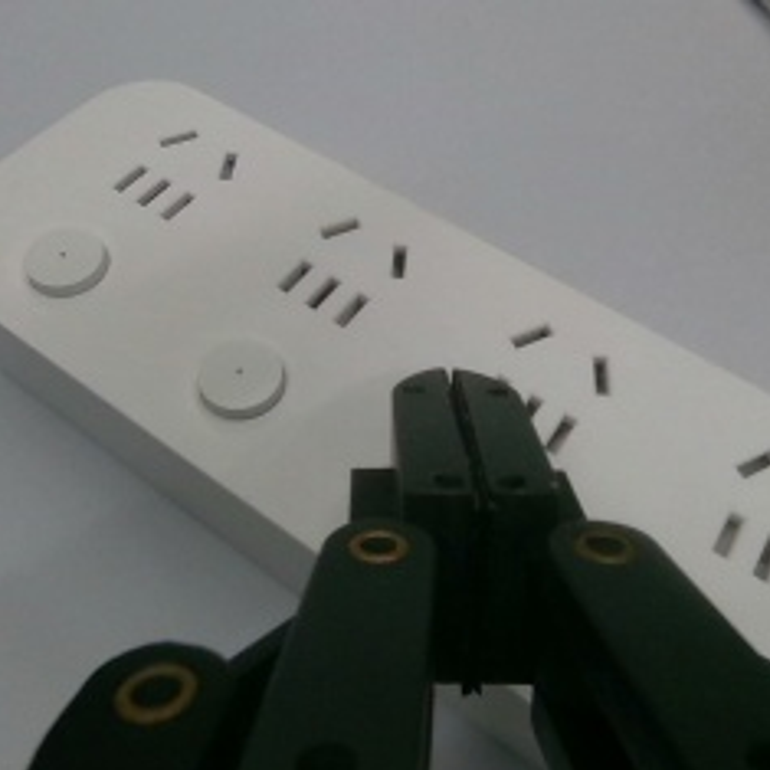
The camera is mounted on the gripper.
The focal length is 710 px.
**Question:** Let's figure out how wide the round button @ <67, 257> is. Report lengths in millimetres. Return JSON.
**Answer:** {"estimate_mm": 15}

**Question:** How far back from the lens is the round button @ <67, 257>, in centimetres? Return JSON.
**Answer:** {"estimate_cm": 12.9}

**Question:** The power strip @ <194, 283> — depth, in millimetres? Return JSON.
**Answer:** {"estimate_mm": 129}

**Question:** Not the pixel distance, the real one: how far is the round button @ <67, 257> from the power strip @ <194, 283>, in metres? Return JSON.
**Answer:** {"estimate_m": 0.024}

